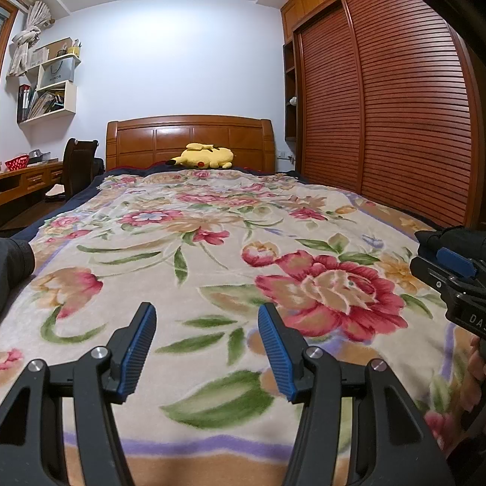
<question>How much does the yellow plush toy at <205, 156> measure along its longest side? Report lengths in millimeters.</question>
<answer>I'd put the yellow plush toy at <205, 156> at 412 mm.</answer>
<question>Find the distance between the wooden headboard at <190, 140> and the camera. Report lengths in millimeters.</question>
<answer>1764 mm, roughly.</answer>
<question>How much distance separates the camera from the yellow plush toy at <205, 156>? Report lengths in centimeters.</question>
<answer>Approximately 162.7 cm.</answer>
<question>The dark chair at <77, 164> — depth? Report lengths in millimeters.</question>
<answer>Roughly 1171 mm from the viewpoint.</answer>
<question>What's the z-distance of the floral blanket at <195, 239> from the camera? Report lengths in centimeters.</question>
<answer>Depth: 55.1 cm.</answer>
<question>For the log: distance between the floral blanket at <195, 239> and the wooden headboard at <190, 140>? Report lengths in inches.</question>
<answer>I get 59.2 in.</answer>
